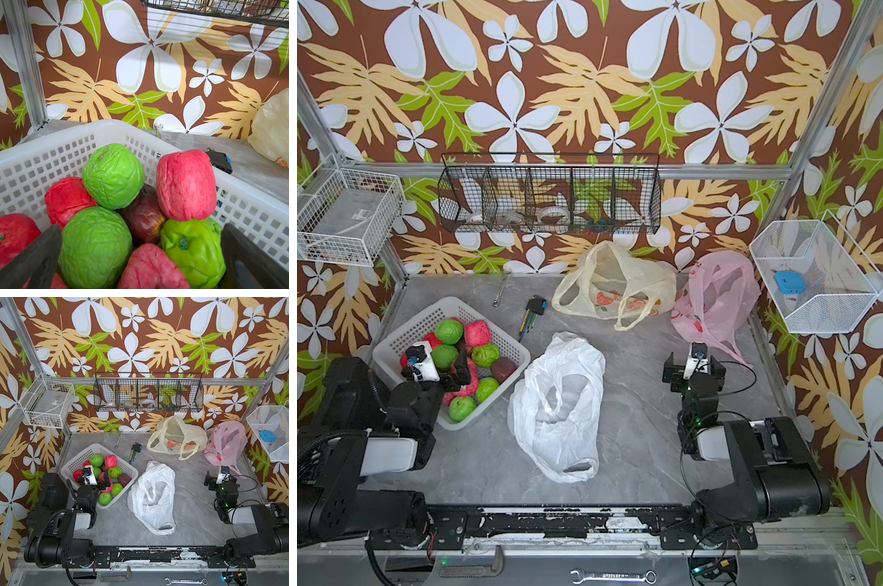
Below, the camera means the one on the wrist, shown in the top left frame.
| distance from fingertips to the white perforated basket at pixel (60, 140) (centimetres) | 17.0 |
